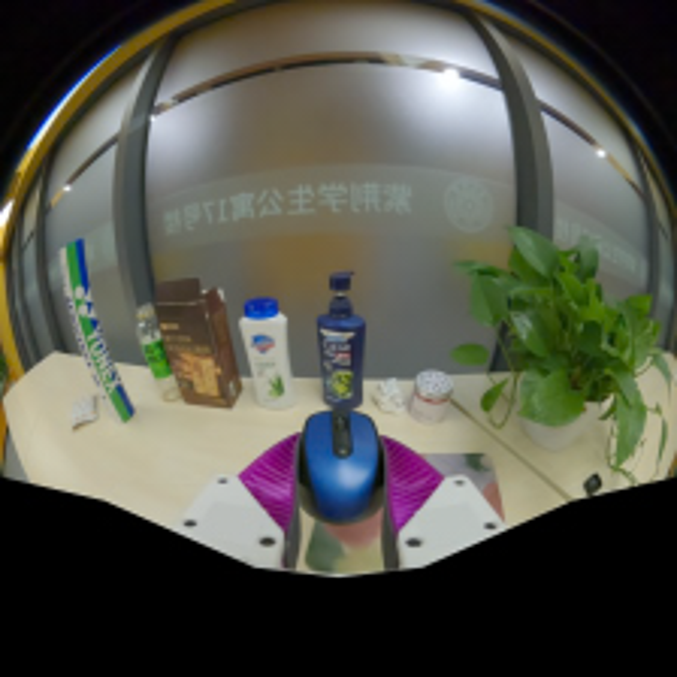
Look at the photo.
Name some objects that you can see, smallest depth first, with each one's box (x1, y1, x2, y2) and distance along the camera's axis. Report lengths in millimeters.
1. brown cardboard box: [154, 278, 242, 408], 395 mm
2. dark blue pump bottle: [317, 272, 366, 411], 402 mm
3. white bottle: [239, 296, 296, 408], 402 mm
4. white cylindrical container: [408, 372, 453, 423], 406 mm
5. clear green plastic bottle: [136, 302, 181, 402], 410 mm
6. crumpled white paper: [372, 378, 405, 414], 468 mm

